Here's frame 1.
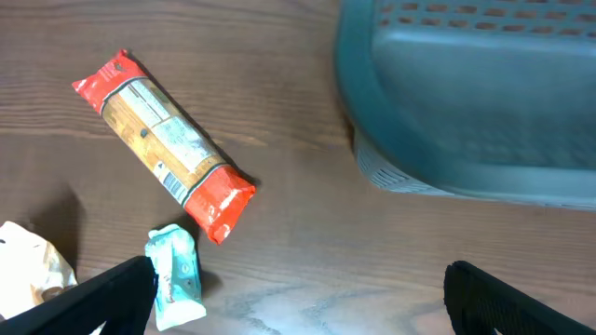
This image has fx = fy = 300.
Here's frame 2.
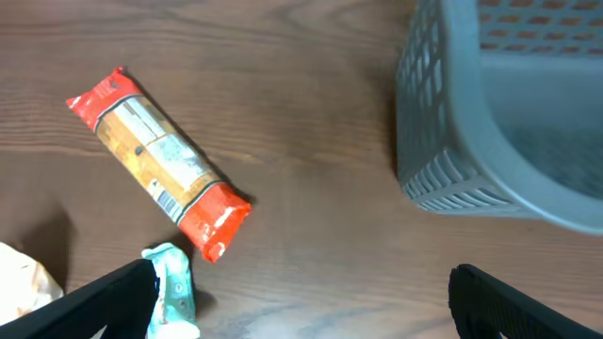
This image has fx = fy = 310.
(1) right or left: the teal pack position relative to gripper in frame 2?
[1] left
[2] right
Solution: [1] left
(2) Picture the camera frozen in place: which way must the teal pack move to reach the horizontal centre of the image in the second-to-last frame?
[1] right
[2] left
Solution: [1] right
